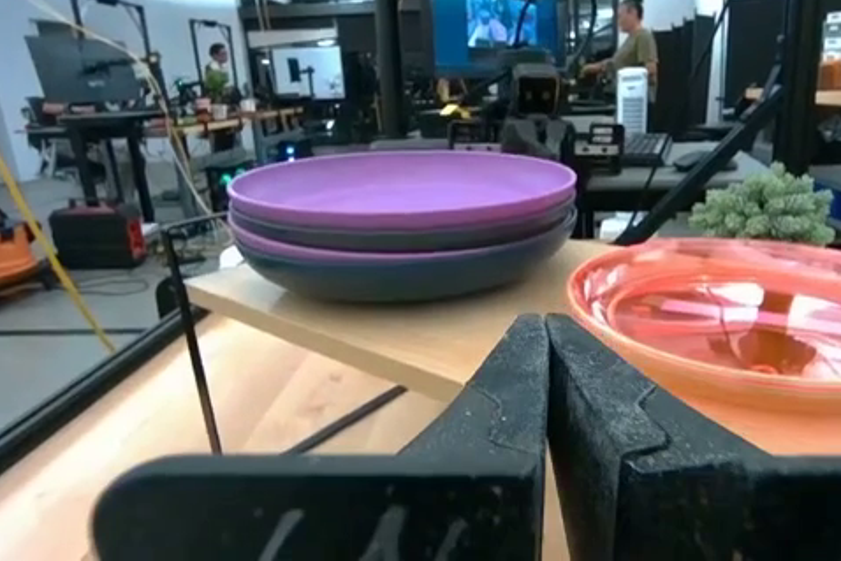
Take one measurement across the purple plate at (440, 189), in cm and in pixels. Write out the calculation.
Actual span ≈ 18.7 cm
Edges: (229, 190), (572, 190)
Span in pixels = 572 − 229 = 343 px
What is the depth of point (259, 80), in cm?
514.5
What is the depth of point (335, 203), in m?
0.365
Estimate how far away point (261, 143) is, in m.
5.255
